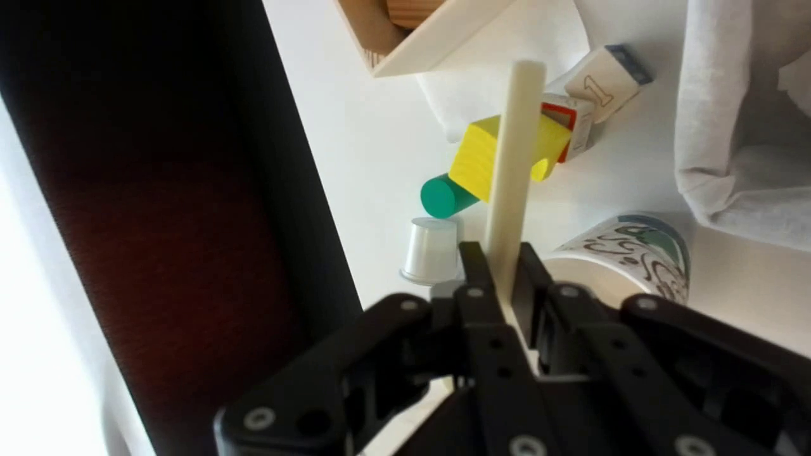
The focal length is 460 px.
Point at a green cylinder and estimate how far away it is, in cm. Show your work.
Location: (440, 197)
Edges: (436, 176), (455, 213)
Size in pixels = √((455 - 436)² + (213 - 176)²) = 42 px
True size ≈ 2.8 cm
Distance = focal length × true size / size in pixels = 460 × 2.8 / 42 = 30.7 cm
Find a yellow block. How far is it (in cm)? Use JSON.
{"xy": [471, 158], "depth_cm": 21.8}
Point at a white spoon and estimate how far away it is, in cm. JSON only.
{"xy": [515, 152], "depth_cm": 15.2}
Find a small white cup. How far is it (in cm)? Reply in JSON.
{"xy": [431, 250], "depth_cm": 37.7}
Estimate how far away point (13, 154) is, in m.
0.87
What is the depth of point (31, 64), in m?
0.84
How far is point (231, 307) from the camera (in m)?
1.04
